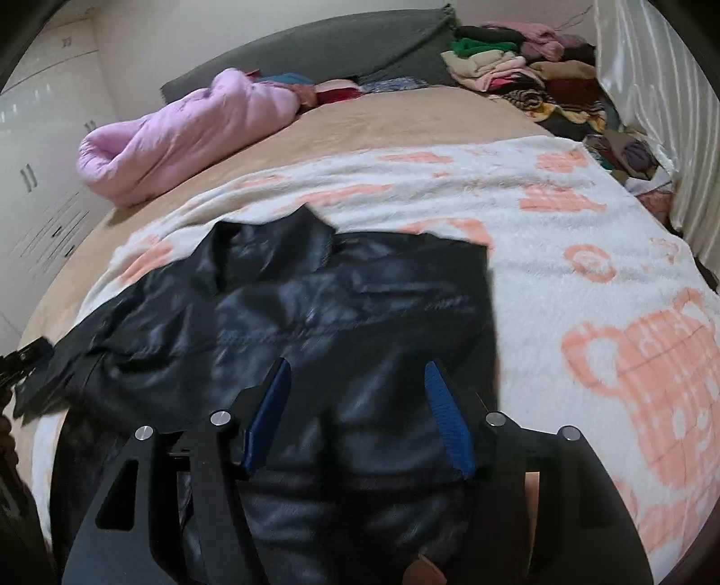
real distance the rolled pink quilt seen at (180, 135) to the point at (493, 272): 93.6cm.
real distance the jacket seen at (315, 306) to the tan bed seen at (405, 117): 74.9cm.
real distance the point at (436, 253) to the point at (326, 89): 148.0cm.
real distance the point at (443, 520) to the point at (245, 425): 11.2cm.
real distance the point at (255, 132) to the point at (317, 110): 41.7cm.
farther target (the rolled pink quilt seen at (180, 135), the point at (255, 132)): The point at (255, 132).
